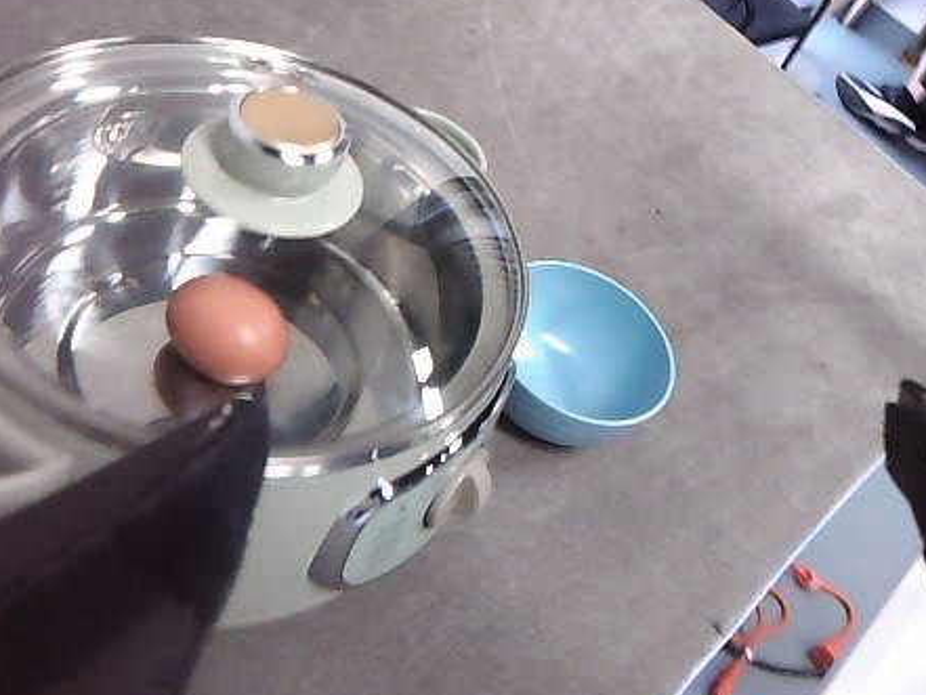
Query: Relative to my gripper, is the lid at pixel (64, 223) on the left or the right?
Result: left
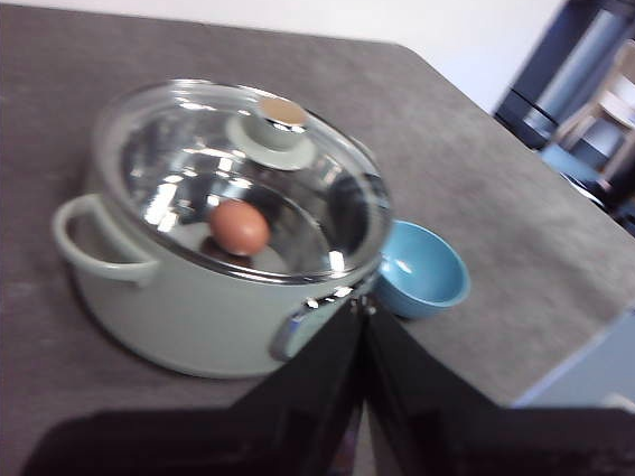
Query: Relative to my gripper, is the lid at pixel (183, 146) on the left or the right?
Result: left
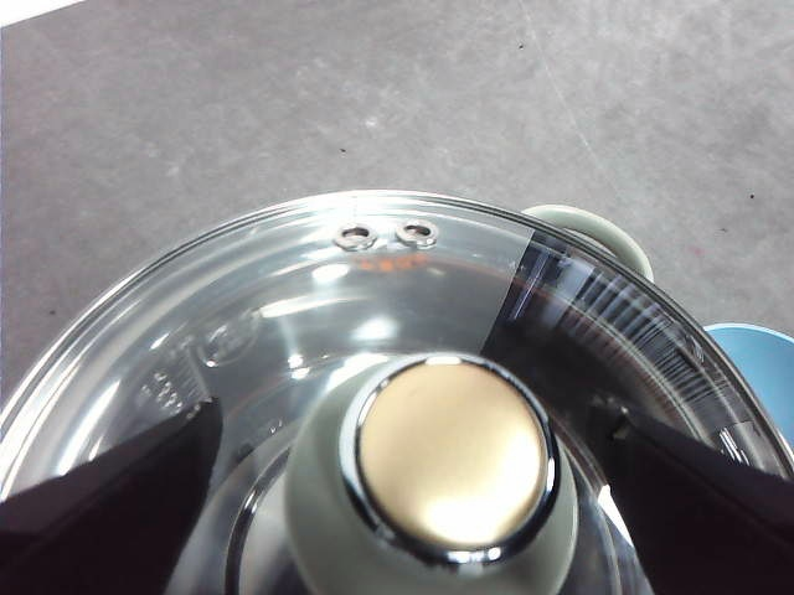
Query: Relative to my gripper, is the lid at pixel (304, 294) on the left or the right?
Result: left
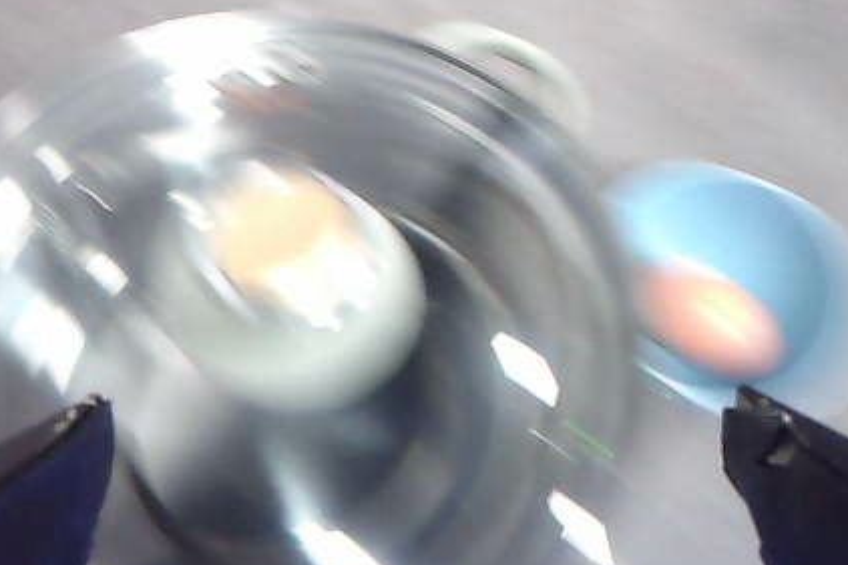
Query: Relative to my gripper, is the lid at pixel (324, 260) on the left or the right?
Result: left
